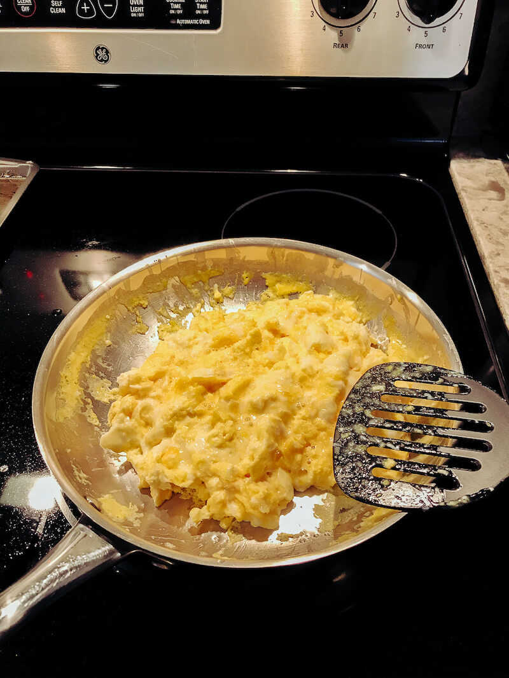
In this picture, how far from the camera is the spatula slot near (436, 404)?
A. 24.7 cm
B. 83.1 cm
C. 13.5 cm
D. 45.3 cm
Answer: D.
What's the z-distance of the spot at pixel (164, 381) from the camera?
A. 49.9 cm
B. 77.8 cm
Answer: A.
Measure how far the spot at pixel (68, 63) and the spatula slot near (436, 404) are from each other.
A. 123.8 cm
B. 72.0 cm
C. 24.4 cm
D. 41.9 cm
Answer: D.
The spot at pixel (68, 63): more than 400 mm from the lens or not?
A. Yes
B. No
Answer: A.
